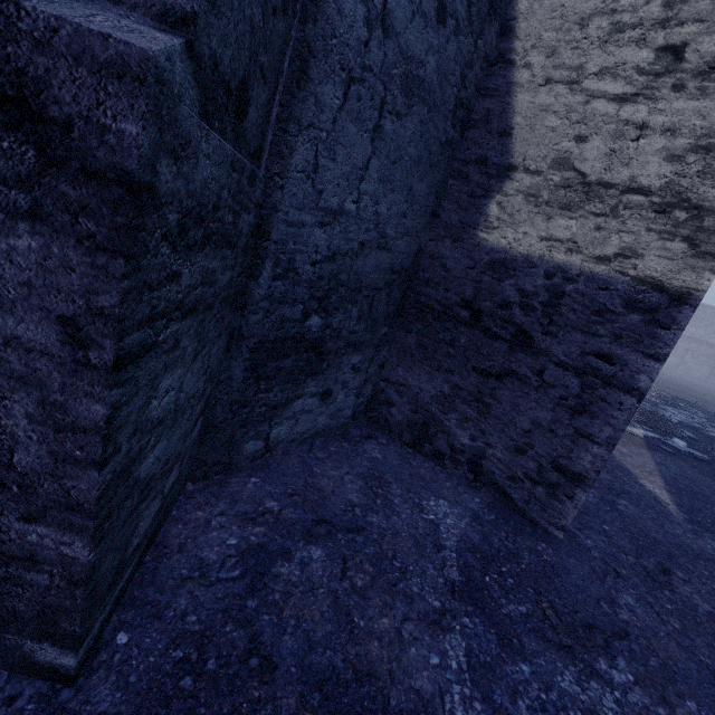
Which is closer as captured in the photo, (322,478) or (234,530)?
(234,530)

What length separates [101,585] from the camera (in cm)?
147

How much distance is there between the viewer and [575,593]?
9.65 ft

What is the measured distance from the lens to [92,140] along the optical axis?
0.88 meters

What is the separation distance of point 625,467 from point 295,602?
6664mm

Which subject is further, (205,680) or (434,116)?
(434,116)

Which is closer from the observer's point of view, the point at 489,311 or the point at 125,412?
the point at 125,412

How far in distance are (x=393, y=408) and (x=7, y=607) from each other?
3647mm

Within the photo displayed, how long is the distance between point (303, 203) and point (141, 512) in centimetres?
207

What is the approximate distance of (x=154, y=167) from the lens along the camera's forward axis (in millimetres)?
975

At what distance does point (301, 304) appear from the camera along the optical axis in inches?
113

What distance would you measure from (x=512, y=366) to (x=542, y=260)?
42.8 inches

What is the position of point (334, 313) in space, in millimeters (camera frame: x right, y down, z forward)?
(-210, -405, 3277)

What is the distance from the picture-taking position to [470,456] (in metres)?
4.02

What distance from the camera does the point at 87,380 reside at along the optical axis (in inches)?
42.2

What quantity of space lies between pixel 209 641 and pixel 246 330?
1.78 metres

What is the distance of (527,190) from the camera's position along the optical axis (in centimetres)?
354

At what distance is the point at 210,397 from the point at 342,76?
229 centimetres

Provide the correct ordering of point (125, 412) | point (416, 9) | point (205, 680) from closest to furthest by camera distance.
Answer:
point (125, 412)
point (205, 680)
point (416, 9)

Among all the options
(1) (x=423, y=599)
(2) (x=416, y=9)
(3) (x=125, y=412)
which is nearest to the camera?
(3) (x=125, y=412)

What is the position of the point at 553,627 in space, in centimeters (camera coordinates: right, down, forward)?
(140, 192, 255)

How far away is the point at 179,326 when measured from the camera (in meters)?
1.48

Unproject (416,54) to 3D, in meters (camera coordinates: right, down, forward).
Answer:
(0.45, -2.35, 2.77)
